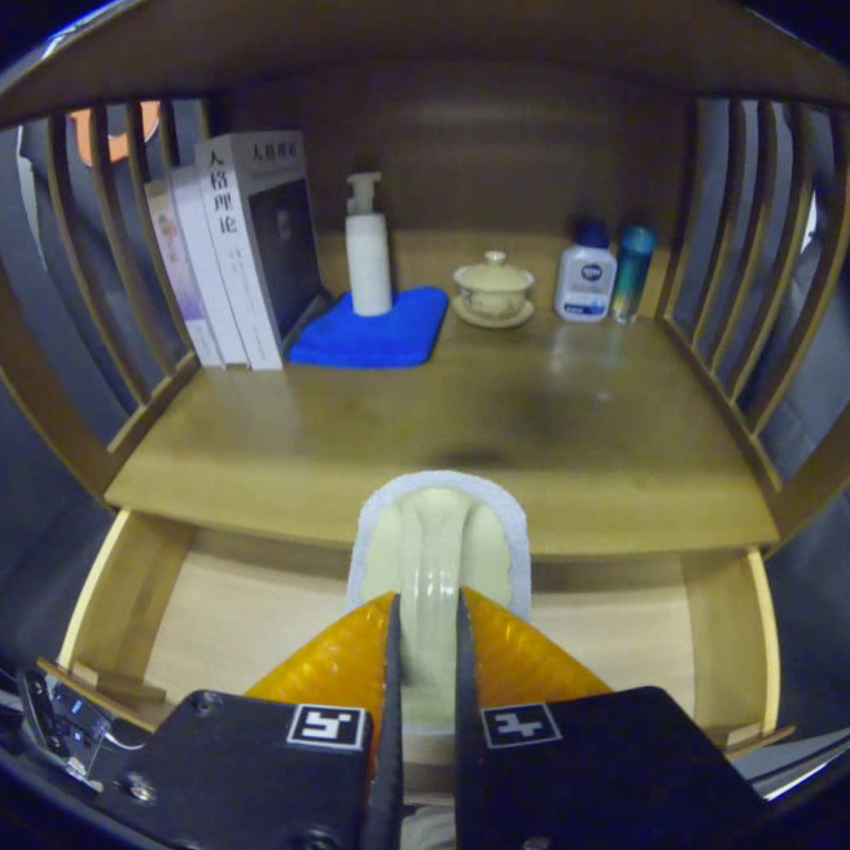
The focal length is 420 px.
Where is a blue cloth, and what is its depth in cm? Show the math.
Pixel: (349, 341)
Endpoints: (301, 334), (439, 325)
Size in the image = sqrt((439 - 301)**2 + (334 - 325)**2) = 138 px
Real size ~ 13.7 cm
Distance from the camera = focal length * real size / size in the image = 420 * 13.7 / 138 = 41.7 cm
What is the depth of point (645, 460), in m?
0.284
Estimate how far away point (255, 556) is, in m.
0.354
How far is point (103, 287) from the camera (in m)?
0.241
